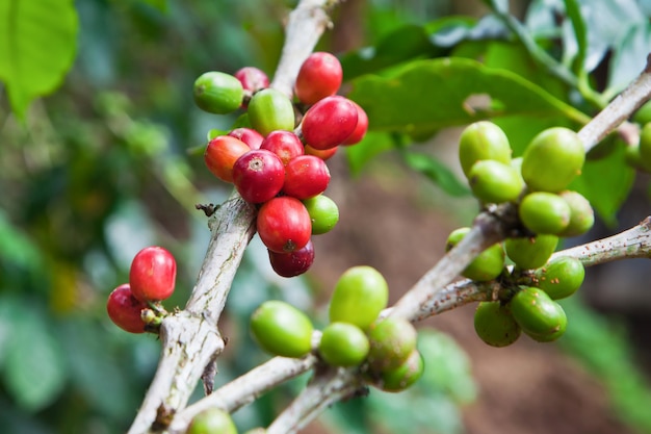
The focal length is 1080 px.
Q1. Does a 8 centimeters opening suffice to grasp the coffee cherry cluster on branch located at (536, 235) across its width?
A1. Yep

